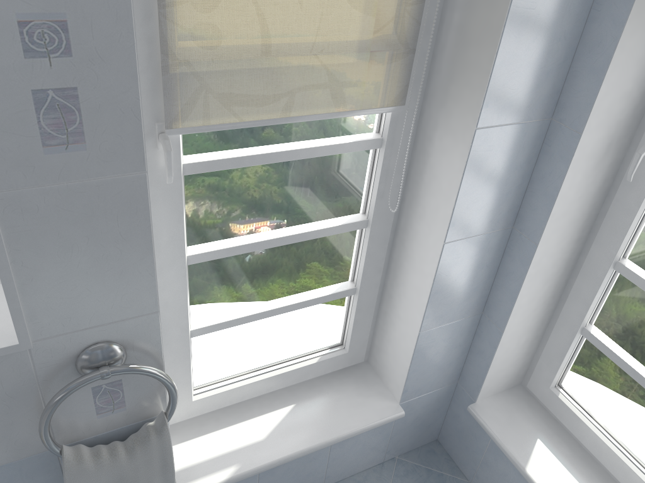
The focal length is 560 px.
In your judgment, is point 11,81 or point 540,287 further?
point 540,287

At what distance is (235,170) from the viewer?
1.32 m

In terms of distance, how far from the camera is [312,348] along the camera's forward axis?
183 centimetres

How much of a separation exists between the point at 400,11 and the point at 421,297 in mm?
796

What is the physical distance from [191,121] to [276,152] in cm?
24

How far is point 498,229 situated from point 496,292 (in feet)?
0.79

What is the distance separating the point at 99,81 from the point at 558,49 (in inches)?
39.8

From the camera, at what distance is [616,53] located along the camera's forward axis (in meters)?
1.25

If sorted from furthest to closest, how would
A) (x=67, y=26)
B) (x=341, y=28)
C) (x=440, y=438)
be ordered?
(x=440, y=438) → (x=341, y=28) → (x=67, y=26)

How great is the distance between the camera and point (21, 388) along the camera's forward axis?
1.13 metres

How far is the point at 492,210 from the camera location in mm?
1525

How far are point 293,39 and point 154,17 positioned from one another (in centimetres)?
28

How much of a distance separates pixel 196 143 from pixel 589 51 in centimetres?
93

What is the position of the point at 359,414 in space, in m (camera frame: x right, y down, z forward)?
(0.12, 0.57, 1.83)

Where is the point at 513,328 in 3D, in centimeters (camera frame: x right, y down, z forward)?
(60, 27, 175)

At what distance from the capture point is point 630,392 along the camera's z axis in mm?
1612

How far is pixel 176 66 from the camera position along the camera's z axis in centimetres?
108

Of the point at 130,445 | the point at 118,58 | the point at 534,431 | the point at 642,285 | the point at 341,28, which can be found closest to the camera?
the point at 118,58

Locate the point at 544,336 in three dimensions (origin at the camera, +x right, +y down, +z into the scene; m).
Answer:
(0.74, 0.32, 1.87)

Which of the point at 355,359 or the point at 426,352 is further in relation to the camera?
the point at 355,359

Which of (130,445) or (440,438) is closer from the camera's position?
(130,445)

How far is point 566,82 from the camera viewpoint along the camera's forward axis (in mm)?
1365

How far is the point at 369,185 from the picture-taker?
1542mm
